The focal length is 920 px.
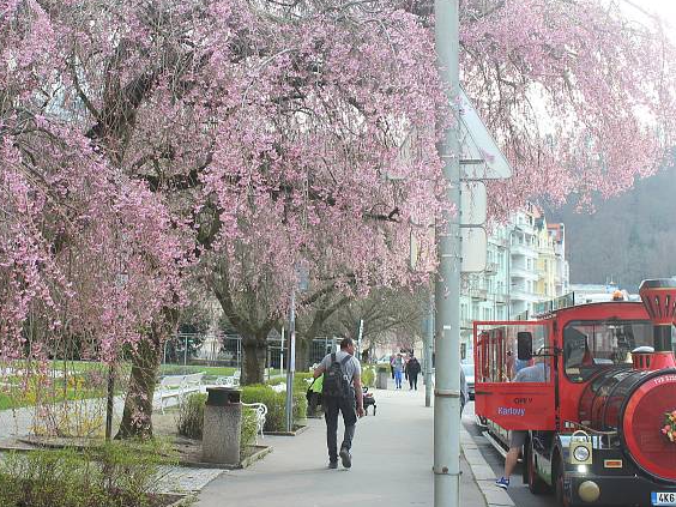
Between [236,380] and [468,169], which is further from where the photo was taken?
[236,380]

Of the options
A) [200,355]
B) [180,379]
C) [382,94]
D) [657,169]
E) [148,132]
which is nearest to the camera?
[382,94]

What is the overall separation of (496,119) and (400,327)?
42862 mm

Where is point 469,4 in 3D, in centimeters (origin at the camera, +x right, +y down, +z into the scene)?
(134, -255, 943)

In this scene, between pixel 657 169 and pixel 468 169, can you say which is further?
pixel 657 169

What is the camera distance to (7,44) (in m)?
6.42

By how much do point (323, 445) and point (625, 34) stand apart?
32.7 feet

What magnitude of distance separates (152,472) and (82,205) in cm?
396

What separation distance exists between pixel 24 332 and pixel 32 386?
453mm

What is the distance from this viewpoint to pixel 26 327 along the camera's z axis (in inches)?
227

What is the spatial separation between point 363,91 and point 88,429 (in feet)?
13.0

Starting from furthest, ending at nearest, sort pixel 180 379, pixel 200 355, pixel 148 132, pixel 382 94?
pixel 200 355
pixel 180 379
pixel 148 132
pixel 382 94

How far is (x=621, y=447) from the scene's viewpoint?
9.39 m

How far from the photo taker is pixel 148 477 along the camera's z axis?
30.1 feet

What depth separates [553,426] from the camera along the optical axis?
37.3 feet

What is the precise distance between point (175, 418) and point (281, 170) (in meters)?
11.6

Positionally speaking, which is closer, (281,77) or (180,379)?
(281,77)

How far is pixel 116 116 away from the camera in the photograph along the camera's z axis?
26.1ft

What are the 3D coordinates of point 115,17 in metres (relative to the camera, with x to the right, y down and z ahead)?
(-1.88, -2.00, 7.66)

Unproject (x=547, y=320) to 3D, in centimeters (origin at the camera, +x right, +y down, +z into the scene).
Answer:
(263, 84, 1173)

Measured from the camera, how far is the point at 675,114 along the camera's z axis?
994 centimetres

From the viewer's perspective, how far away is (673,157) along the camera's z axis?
37.4 feet

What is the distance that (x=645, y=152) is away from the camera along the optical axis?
34.3 feet
